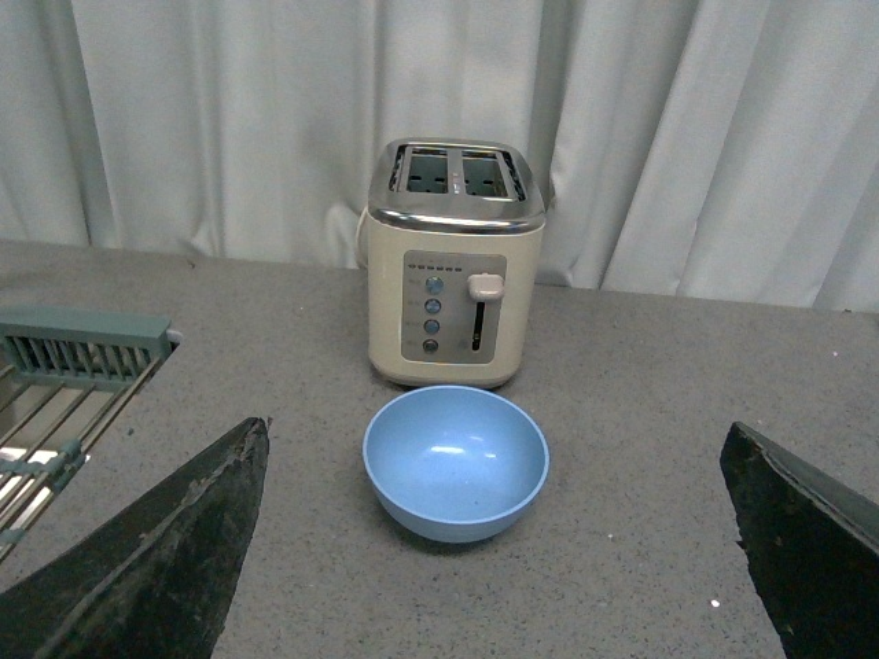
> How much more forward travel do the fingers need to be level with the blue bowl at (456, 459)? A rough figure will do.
0.27 meters
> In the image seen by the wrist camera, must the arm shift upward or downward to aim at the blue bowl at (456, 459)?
down
